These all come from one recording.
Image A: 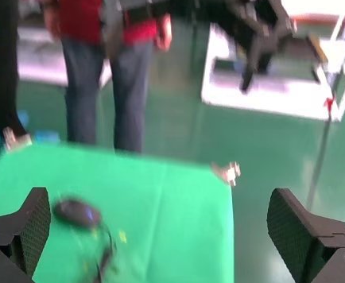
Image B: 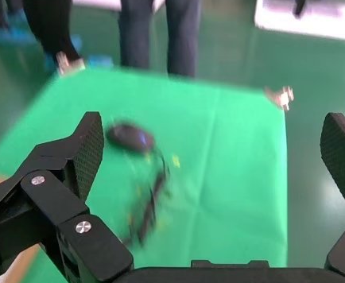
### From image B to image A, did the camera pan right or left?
Right

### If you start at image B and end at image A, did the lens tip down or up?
Up

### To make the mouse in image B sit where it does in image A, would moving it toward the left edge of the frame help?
Yes

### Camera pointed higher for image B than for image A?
No

